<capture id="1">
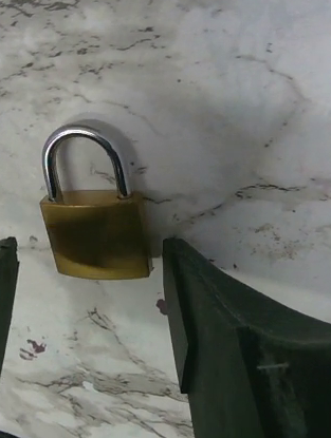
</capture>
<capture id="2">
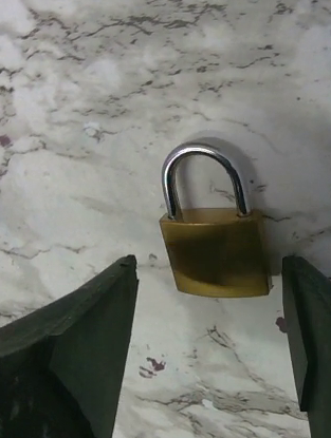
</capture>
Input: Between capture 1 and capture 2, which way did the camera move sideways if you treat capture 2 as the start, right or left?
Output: Right.
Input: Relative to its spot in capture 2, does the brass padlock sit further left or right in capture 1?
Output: Left.
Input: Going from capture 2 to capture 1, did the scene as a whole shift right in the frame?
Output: No.
